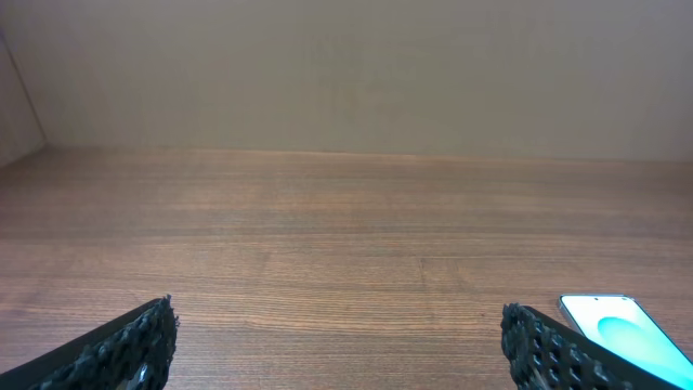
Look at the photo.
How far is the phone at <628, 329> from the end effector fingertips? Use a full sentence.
From the fingertips, the distance to the phone at <628, 329> comes to 32.7 centimetres.

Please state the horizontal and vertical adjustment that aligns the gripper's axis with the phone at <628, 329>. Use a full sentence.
The sideways and vertical offset from the gripper's axis to the phone at <628, 329> is 24.3 centimetres right and 16.2 centimetres down.

